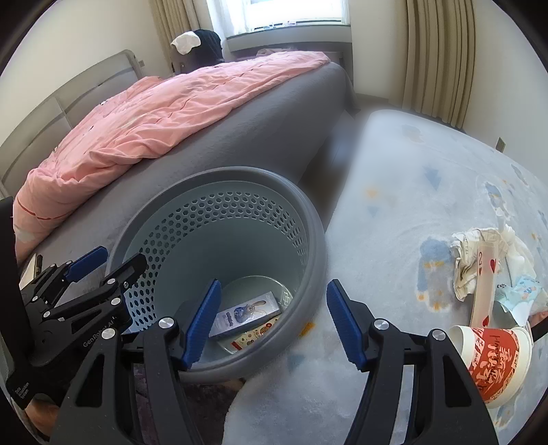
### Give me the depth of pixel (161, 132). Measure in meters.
Looks like 0.316 metres.

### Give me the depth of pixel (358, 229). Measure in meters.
About 0.208 metres.

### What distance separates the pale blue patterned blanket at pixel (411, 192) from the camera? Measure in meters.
Approximately 0.229 metres.

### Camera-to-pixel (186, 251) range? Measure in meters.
Approximately 0.341 metres.

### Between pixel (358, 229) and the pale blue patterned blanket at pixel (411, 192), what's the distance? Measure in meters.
Just about 0.105 metres.

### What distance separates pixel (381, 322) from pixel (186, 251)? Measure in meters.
Somewhere around 0.331 metres.

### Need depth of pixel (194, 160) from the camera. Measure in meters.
Looks like 0.330 metres.

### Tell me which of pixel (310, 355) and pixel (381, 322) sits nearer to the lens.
That would be pixel (381, 322).

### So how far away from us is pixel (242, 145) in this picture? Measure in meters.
Roughly 0.392 metres.

